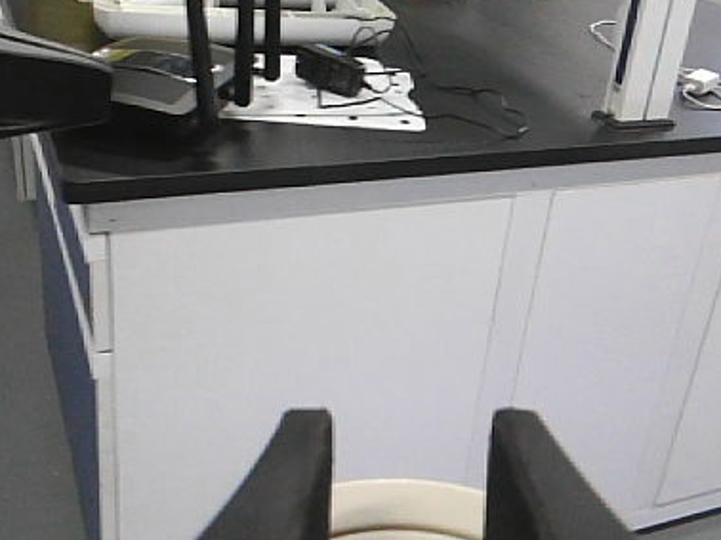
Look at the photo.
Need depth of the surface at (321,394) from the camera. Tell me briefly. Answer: The camera is separated from the surface at (321,394) by 1.217 metres.
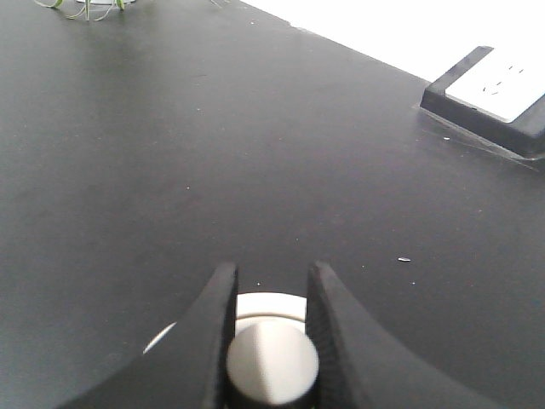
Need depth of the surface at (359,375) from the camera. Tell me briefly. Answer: The camera is separated from the surface at (359,375) by 0.070 metres.
